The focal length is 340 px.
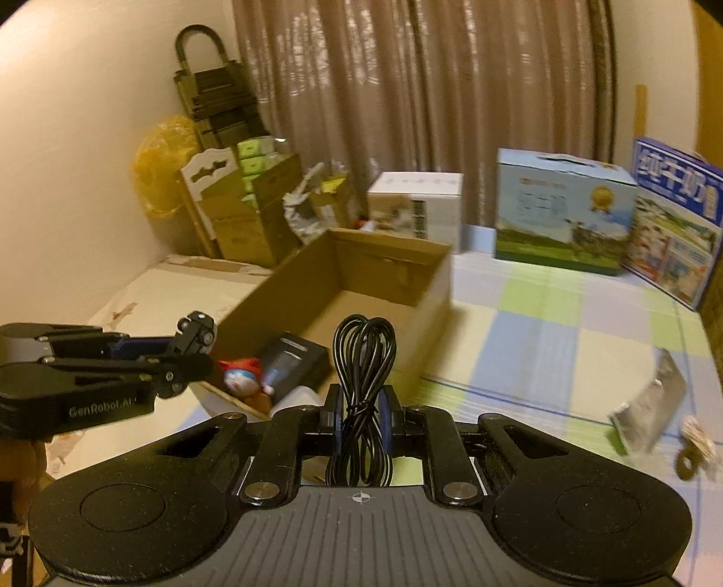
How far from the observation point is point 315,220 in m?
1.239

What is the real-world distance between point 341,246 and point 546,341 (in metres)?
0.361

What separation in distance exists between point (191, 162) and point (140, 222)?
41.4 centimetres

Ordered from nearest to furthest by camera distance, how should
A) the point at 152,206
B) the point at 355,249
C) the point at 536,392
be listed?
the point at 536,392
the point at 355,249
the point at 152,206

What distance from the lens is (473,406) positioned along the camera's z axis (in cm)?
39.8

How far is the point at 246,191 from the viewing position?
4.674ft

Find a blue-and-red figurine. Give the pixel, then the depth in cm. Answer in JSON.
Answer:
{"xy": [241, 377], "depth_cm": 34.1}

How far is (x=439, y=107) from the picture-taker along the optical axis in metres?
1.257

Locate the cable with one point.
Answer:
(363,361)

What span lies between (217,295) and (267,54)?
1.393 metres

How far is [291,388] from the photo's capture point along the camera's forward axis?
1.301 feet

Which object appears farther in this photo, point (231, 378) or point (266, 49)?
point (266, 49)

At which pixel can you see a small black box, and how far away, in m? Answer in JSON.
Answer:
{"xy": [293, 361], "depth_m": 0.432}

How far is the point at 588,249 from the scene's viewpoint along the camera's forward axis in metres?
0.530

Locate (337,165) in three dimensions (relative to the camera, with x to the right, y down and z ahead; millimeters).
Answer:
(-129, -791, 1689)

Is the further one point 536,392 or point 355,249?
point 355,249

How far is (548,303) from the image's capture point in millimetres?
516

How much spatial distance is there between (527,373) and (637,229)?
41.0cm

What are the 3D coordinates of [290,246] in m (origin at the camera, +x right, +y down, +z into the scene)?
(-0.298, -0.278, 1.378)

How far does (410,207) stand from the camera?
2.041 ft

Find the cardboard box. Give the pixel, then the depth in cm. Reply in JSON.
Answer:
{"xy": [434, 289], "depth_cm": 39.8}
